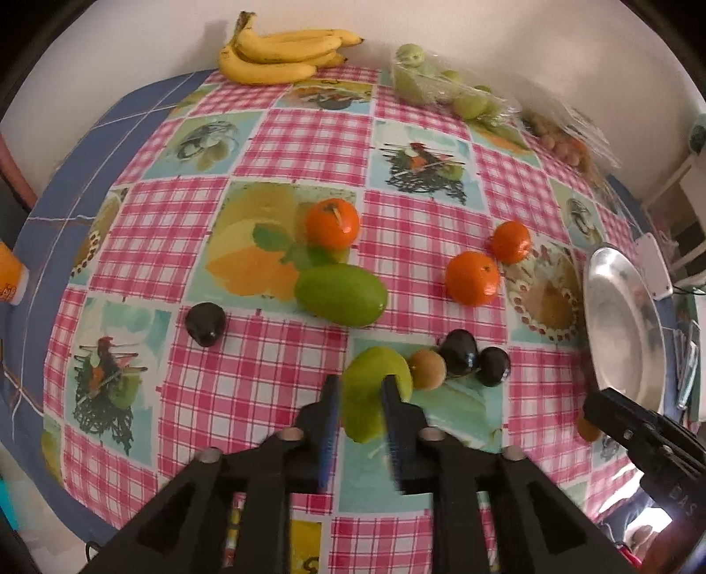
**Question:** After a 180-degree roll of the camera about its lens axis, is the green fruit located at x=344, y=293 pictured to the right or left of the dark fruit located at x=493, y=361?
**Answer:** Right.

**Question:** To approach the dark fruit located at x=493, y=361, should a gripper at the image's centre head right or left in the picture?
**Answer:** Right.

